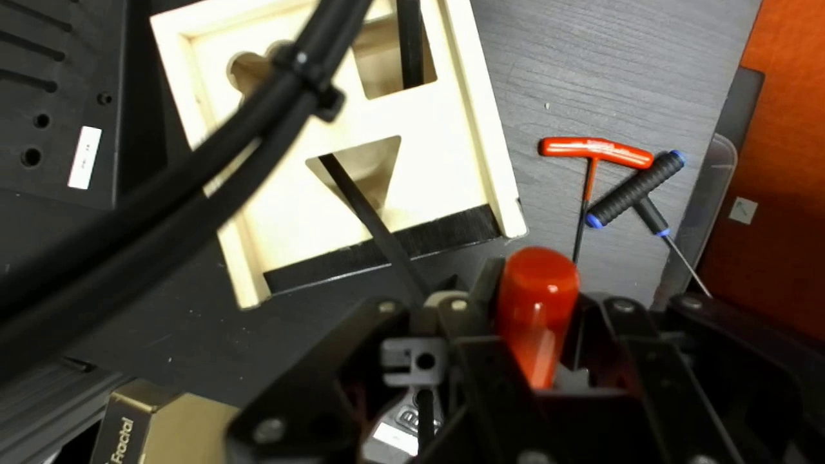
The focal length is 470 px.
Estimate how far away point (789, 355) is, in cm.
10.6
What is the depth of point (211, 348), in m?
0.38
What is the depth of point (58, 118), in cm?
31.7
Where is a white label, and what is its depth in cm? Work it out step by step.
Position in the image: (90, 133)
Opposite edges: (77, 188), (92, 127)
Size in the image = √((92 − 77)² + (188 − 127)²) = 63 px
Physical size ≈ 4.2 cm
Distance from the camera = focal length × physical size / size in the image = 470 × 4.2 / 63 = 31.3 cm
